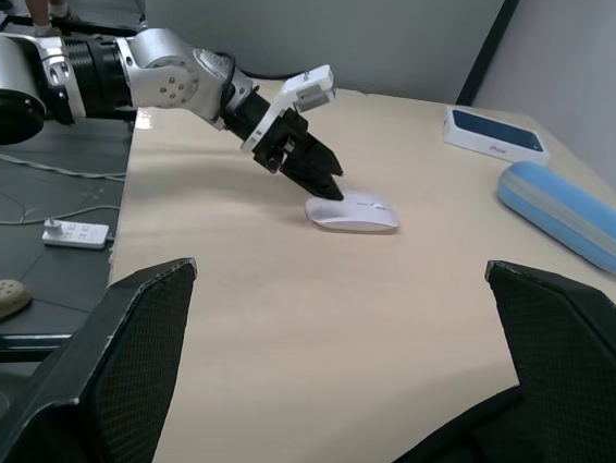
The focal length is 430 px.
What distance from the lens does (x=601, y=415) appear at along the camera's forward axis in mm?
64

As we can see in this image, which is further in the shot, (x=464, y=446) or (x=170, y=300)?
(x=464, y=446)

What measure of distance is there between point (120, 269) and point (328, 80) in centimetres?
25.5

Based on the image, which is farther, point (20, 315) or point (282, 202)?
point (20, 315)

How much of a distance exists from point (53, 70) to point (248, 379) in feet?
0.938

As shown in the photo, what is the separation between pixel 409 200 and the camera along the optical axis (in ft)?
1.739

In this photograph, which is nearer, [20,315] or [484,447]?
[484,447]

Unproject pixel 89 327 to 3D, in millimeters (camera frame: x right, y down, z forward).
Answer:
(-34, 15, 66)

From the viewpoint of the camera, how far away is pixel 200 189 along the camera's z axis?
451 mm

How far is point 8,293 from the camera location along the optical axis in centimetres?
105.9

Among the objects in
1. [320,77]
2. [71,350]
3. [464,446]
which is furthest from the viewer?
[320,77]

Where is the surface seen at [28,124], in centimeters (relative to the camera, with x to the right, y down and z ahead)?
(-21.5, -8.2, 32.4)

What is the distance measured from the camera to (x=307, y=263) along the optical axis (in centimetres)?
40.8

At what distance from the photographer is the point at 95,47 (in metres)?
0.352

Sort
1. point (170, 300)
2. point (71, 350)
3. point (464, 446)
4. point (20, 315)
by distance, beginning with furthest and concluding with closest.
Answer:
point (20, 315)
point (464, 446)
point (170, 300)
point (71, 350)

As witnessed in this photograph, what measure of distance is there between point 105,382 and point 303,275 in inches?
13.30

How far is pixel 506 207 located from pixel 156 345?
0.582 metres

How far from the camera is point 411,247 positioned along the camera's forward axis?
1.520 ft

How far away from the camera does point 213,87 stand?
0.401 m

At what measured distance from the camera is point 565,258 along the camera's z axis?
1.681ft

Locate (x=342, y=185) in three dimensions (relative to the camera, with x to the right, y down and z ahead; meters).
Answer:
(0.041, -0.055, 0.520)

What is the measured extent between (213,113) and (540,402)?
1.310 feet

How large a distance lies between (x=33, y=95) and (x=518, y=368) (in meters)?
0.368
